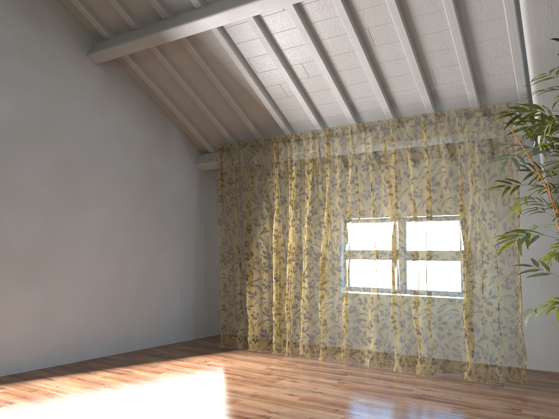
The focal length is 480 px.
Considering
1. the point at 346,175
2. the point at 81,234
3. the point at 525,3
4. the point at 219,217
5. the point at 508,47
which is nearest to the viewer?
the point at 525,3

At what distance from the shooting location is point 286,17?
14.7 feet

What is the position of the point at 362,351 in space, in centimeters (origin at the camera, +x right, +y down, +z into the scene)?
(222, 380, 1297)

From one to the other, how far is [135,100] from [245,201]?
36.0 feet

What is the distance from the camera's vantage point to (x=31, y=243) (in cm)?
463

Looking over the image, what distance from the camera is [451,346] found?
11.5 m

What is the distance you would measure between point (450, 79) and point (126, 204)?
3753 mm

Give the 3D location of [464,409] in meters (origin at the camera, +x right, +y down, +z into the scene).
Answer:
(1.36, 1.47, 3.55)

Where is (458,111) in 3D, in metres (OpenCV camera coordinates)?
(4.39, -2.40, 11.84)

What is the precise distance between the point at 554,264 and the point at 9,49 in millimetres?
5732

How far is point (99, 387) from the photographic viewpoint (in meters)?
4.01

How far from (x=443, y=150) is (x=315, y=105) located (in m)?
7.65

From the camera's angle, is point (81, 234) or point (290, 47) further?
point (81, 234)

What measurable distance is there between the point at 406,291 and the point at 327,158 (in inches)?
429

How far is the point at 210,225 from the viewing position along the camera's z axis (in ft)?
22.7

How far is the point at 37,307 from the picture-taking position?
4654mm

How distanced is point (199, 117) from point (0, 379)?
141 inches

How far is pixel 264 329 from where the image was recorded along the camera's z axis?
15.4 metres

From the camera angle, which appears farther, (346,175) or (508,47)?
(346,175)

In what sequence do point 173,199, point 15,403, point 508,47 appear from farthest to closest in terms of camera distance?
point 173,199
point 508,47
point 15,403

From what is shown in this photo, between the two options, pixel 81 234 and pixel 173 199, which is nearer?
pixel 81 234

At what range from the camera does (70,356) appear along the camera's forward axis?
493 centimetres

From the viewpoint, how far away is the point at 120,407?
3.48 metres
